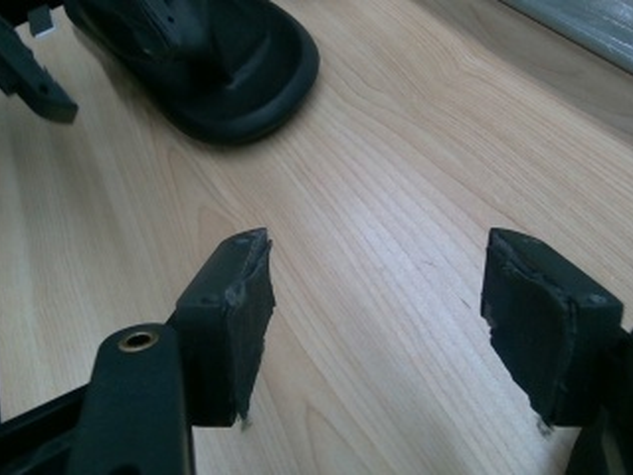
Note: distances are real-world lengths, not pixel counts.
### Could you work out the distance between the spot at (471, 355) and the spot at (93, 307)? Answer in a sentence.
The spot at (471, 355) and the spot at (93, 307) sit about 18.9 cm from each other.

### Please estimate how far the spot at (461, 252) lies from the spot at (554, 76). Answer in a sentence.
Between the spot at (461, 252) and the spot at (554, 76), the distance is 13.0 cm.

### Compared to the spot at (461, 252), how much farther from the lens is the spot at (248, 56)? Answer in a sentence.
Behind the spot at (461, 252), at a greater camera distance, sits the spot at (248, 56), by 8.6 cm.

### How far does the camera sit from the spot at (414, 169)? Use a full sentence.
The distance between the camera and the spot at (414, 169) comes out to 22.8 cm.

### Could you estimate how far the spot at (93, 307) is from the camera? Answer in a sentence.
By my estimate, the spot at (93, 307) is 23.0 cm from the camera.

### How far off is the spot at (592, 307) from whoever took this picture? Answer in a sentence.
The spot at (592, 307) lies at roughly 6.6 cm from the camera.

